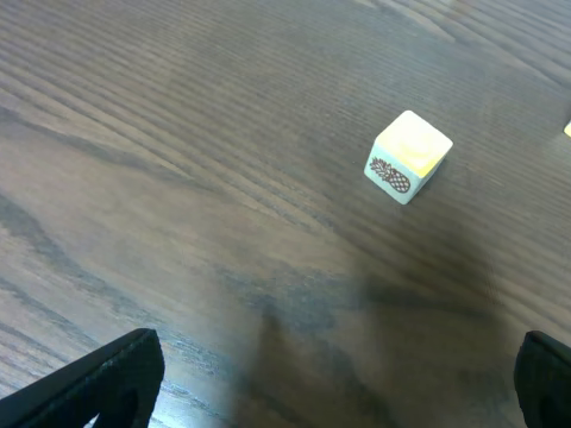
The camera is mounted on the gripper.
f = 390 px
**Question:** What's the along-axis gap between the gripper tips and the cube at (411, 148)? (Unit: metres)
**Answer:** Around 0.108 metres to go.

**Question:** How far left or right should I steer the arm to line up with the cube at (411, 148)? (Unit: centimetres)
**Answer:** It comes to 3.6 centimetres right.

